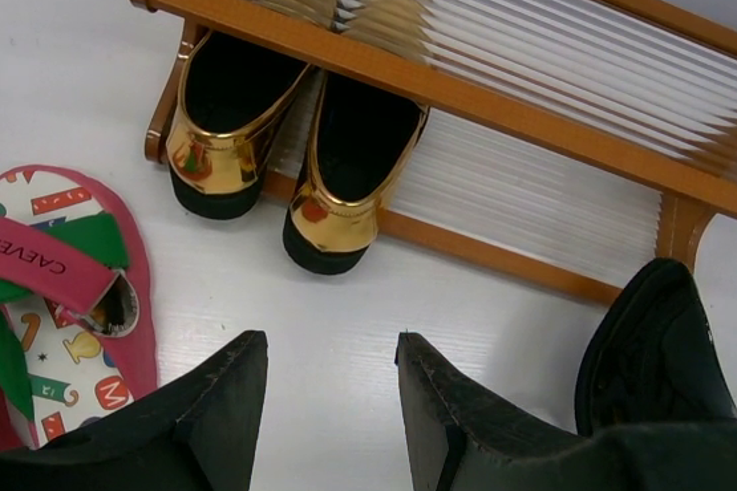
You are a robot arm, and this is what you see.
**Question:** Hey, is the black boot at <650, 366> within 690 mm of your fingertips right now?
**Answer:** Yep.

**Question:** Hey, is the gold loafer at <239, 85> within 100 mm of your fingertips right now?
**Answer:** Nope.

